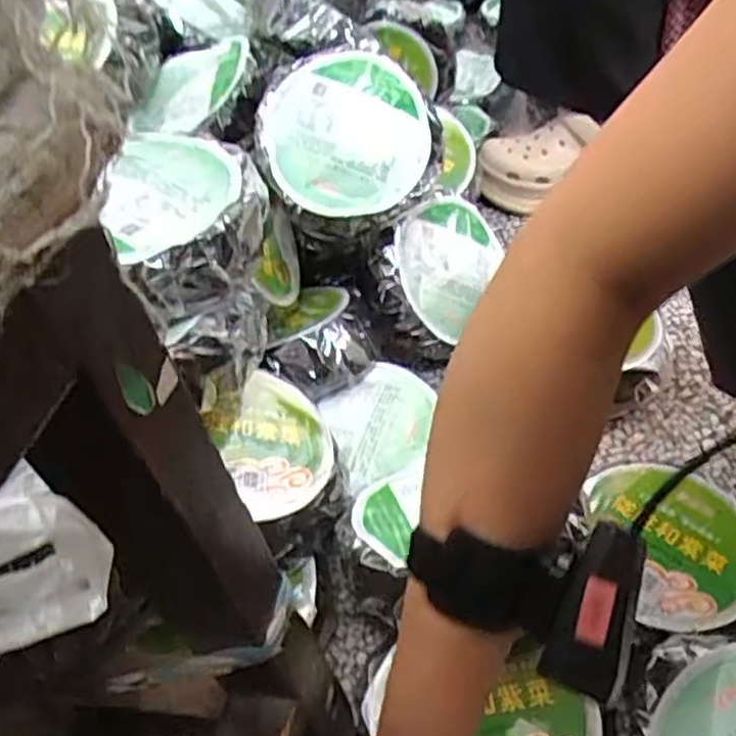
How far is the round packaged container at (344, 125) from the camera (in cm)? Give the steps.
Edges: (258, 134), (431, 134)
True span ≈ 16.2 cm
Span in pixels = 431 - 258 = 173 px
Focal length ≈ 710 px
Depth = focal length · true span / span in pixels = 710 · 16.2 / 173 = 66.5 cm
